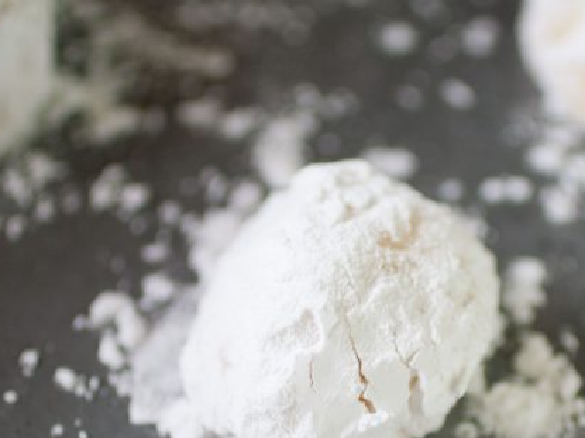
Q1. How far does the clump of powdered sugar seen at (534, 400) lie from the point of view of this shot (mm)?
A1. The camera is 173 mm from the clump of powdered sugar seen at (534, 400).

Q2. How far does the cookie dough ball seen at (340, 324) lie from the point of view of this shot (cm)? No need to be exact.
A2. The camera is 16 cm from the cookie dough ball seen at (340, 324).

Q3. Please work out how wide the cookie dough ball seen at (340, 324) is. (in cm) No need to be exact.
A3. Somewhere near 3 cm.

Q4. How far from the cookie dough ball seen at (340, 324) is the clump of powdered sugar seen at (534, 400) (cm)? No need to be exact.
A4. Roughly 3 cm in a straight line.

